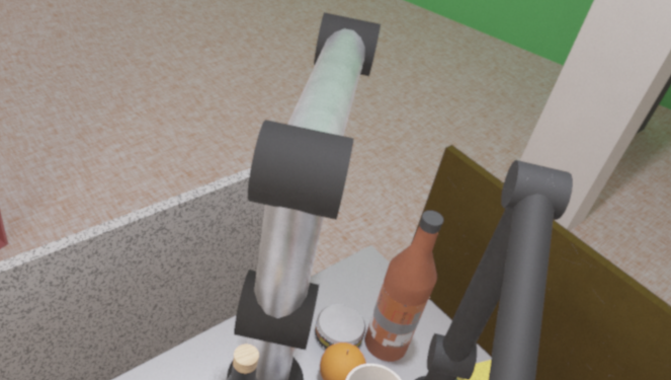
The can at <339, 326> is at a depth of 1055 mm.
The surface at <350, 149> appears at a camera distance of 657 mm.
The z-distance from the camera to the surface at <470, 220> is 1262 mm.
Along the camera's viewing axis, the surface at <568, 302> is 1145 mm out.
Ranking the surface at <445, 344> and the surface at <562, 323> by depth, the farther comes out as the surface at <562, 323>.
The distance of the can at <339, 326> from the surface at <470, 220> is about 374 mm.
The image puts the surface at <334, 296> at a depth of 1148 mm.
